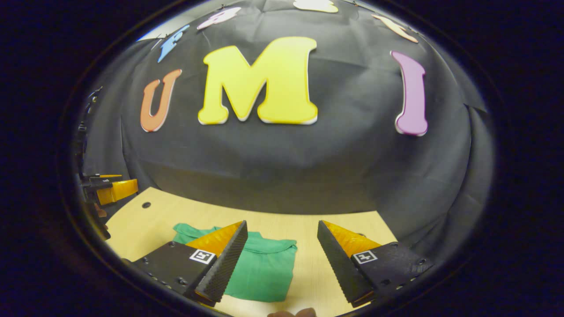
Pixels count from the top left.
1. depth of the point at (302, 171)
1: 37 cm 2: 68 cm
1
2. What distance separates the point at (183, 89) from the camera?
1: 113 cm 2: 60 cm 3: 211 cm 4: 32 cm
4
3. What's the distance from my viewpoint to the point at (175, 119)?
1: 35 cm 2: 113 cm 3: 63 cm 4: 20 cm
1
4. I'd like the distance from the camera to the point at (374, 76).
1: 24 cm 2: 8 cm 3: 14 cm 4: 5 cm
1
5. Along the viewing direction, how far away is the point at (191, 231)?
1: 33 cm 2: 18 cm 3: 60 cm
1
6. Tell me the distance from the viewpoint to the point at (356, 199).
1: 20 cm 2: 187 cm 3: 42 cm 4: 89 cm
3
7. From this vantage point, how far off is the point at (190, 93)?
1: 46 cm 2: 33 cm
2
8. How far is the point at (374, 76) away from the point at (191, 231)?
1: 160 cm 2: 74 cm
2
